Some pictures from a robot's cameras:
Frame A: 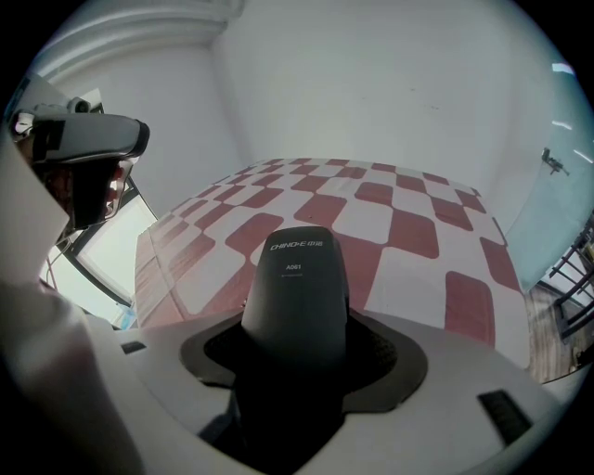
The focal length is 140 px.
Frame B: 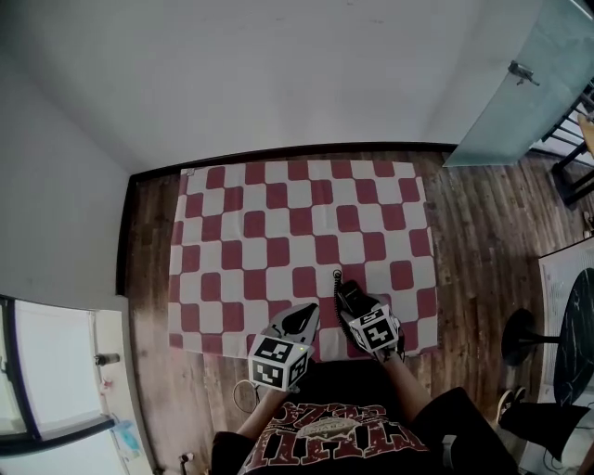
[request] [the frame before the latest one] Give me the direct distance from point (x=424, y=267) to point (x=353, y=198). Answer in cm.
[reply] 15.3 centimeters
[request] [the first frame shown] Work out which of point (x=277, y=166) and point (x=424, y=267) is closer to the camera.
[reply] point (x=424, y=267)
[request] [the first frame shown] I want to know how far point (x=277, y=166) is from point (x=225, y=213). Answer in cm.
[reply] 29.2 centimeters
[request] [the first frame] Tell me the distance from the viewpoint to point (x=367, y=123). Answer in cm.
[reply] 30.6 centimeters
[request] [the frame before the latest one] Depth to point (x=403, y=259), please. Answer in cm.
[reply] 12.7 centimeters
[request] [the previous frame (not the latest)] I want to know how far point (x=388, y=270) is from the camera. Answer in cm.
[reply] 12.3 centimeters
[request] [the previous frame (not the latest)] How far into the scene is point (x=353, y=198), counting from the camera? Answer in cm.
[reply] 22.7 centimeters
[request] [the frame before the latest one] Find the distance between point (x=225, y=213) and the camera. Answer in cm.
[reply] 26.6 centimeters
